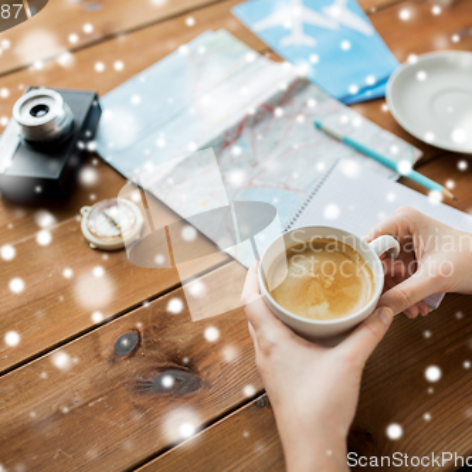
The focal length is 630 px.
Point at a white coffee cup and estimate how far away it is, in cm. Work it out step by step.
Pixel: (332, 325)
Edges: (274, 312), (393, 238)
Apparent size = sqrt((393 - 274)^2 + (312 - 238)^2) = 140 px
Real size: about 10.3 cm
Distance from the camera = focal length * real size / apparent size = 630 * 10.3 / 140 = 46.4 cm
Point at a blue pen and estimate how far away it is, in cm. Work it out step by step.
Pixel: (386, 160)
Edges: (315, 124), (454, 197)
Apparent size = sqrt((454 - 315)^2 + (197 - 124)^2) = 157 px
Real size: about 15.1 cm
Distance from the camera = focal length * real size / apparent size = 630 * 15.1 / 157 = 60.6 cm
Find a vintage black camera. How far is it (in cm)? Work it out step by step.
Pixel: (44, 143)
Edges: (6, 197), (82, 91)
Apparent size = sqrt((82 - 6)^2 + (197 - 91)^2) = 130 px
Real size: about 11.9 cm
Distance from the camera = focal length * real size / apparent size = 630 * 11.9 / 130 = 57.7 cm
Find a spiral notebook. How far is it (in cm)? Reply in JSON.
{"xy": [372, 204], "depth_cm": 59.1}
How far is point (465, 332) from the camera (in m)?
0.523
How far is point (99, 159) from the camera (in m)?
0.619
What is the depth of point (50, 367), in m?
0.503
